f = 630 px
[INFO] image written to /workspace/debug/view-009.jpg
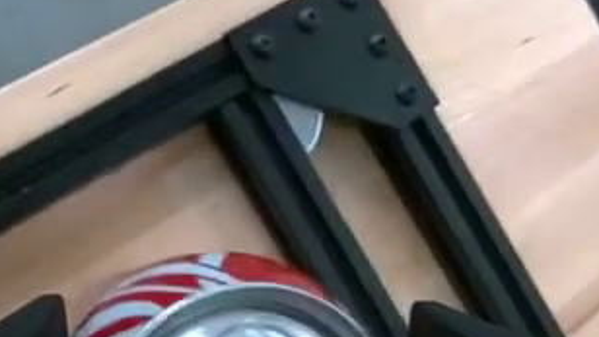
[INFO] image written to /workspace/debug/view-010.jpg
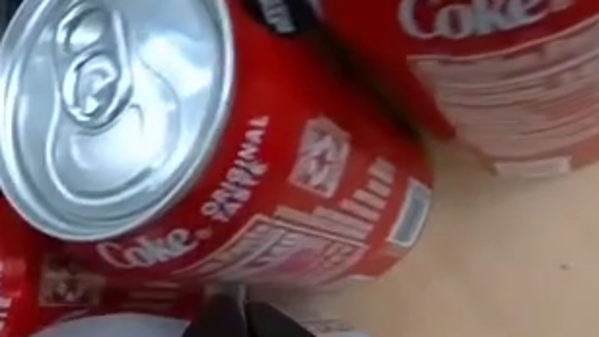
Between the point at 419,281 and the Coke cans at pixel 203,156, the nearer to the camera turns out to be the Coke cans at pixel 203,156.
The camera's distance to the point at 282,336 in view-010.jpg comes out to 8.7 centimetres.
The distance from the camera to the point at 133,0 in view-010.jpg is 10.2 centimetres.
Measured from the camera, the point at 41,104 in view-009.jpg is 20.5 centimetres away.
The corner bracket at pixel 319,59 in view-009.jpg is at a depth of 23.6 centimetres.
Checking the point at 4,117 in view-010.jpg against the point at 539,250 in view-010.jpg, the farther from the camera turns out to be the point at 539,250 in view-010.jpg.
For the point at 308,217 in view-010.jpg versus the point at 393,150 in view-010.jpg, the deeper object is the point at 393,150 in view-010.jpg.
